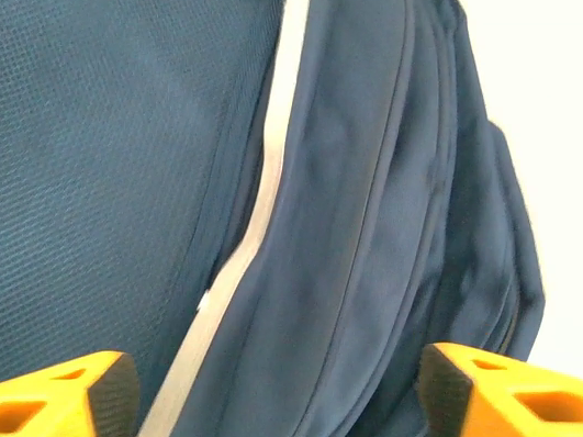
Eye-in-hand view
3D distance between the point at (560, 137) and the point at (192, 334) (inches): 11
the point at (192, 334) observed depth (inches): 6
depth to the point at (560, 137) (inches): 11
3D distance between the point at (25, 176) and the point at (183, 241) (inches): 2
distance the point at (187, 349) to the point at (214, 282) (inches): 1
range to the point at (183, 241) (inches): 6
